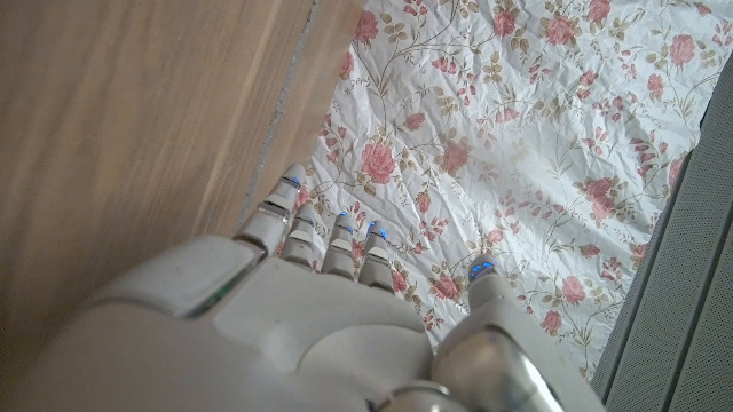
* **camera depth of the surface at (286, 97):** 30.5 cm
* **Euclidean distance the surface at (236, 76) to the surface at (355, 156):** 37.7 cm
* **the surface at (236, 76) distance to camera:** 19.3 cm
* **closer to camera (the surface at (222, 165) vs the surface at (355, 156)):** the surface at (222, 165)
